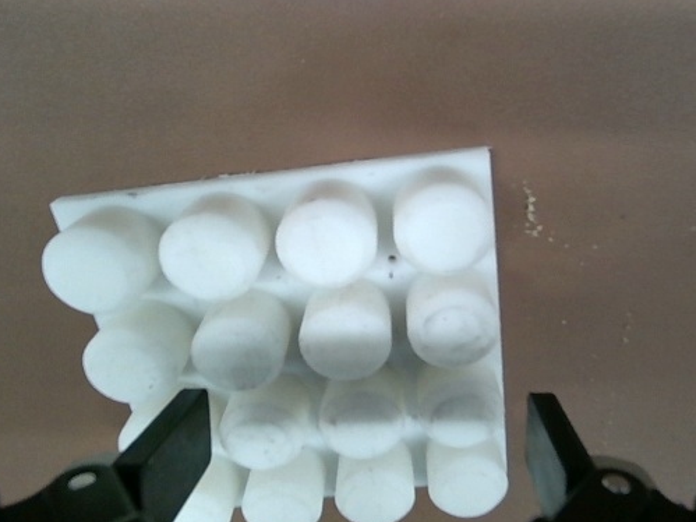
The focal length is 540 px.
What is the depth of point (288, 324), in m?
0.170
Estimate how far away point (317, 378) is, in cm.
18.3
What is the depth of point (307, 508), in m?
0.185
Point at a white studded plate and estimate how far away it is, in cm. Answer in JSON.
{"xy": [310, 331], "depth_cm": 16.0}
